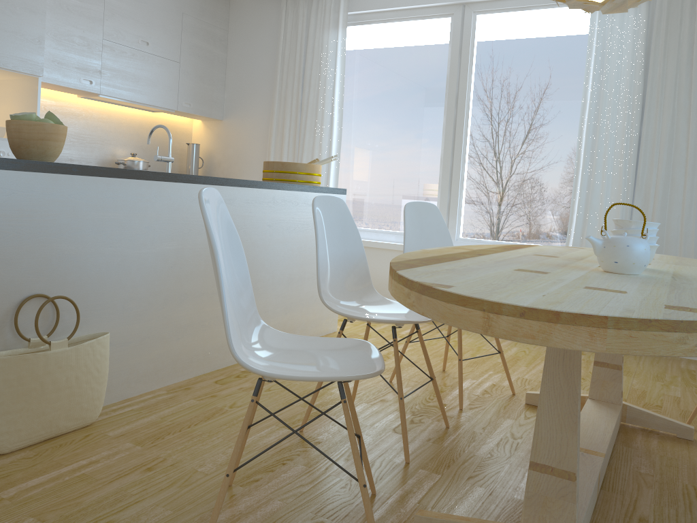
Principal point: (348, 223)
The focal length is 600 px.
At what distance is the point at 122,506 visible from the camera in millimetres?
1670

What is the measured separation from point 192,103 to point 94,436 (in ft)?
12.6

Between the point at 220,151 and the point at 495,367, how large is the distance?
140 inches

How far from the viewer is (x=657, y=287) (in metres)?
1.51

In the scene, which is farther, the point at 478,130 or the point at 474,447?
the point at 478,130

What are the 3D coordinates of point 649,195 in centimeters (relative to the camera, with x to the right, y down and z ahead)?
(197, -19, 394)

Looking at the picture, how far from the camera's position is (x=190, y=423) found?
2.29 metres

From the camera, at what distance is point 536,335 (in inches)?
42.2

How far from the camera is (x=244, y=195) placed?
306cm

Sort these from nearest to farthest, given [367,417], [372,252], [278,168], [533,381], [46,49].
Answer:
[367,417] → [533,381] → [278,168] → [46,49] → [372,252]

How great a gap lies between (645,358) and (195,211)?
2954 mm

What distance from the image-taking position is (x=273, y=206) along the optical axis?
10.8 feet

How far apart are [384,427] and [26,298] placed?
1.40 metres

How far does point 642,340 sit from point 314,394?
57.8 inches

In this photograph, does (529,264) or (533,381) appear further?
(533,381)

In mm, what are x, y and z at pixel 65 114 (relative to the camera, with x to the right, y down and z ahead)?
(-2249, -867, 4779)

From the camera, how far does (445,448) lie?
222 centimetres

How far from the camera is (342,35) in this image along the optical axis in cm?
513

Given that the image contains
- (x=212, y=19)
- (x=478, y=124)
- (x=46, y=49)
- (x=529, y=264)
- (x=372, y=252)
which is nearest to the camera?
(x=529, y=264)

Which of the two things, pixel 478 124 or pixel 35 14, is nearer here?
pixel 35 14

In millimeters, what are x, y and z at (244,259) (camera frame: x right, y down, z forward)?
(-305, 105, 1770)

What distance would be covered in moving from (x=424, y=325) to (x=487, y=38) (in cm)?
224

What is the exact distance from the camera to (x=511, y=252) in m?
2.32
